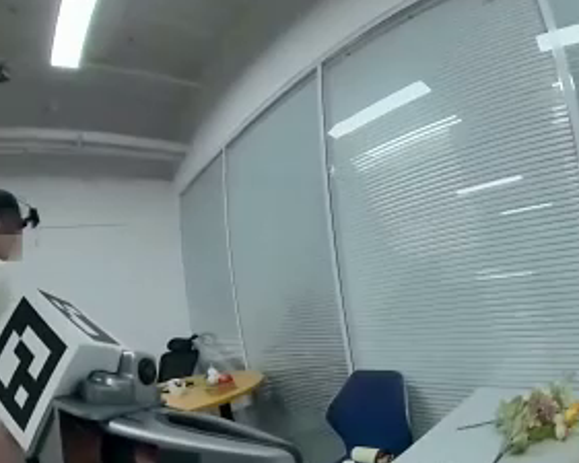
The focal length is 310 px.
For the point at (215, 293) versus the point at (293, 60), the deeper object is the point at (215, 293).
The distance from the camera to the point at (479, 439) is 0.50 m.
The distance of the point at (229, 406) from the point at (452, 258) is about 1.65 m.
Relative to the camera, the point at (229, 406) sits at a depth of 1.89 m.
